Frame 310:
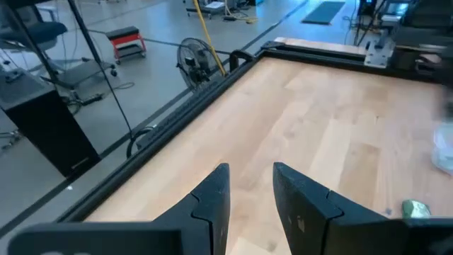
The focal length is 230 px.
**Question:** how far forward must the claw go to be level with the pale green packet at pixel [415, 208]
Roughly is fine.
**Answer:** 0.15 m

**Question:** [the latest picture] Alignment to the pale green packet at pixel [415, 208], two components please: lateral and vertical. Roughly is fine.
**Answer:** 0.23 m to the right and 0.14 m down

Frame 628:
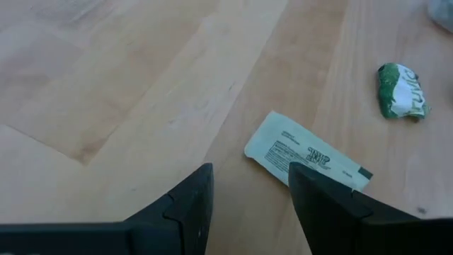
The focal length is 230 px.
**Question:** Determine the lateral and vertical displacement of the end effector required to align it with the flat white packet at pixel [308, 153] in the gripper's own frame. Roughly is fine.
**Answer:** 0.03 m to the right and 0.00 m up

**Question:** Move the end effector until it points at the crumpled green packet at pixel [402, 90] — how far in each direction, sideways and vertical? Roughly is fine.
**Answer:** 0.10 m to the right and 0.03 m up

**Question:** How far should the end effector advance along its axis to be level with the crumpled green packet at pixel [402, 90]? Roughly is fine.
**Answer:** 0.05 m

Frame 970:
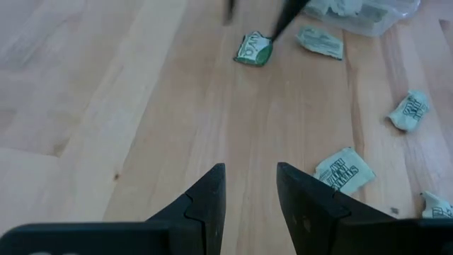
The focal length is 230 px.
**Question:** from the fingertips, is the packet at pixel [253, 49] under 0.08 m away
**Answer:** nope

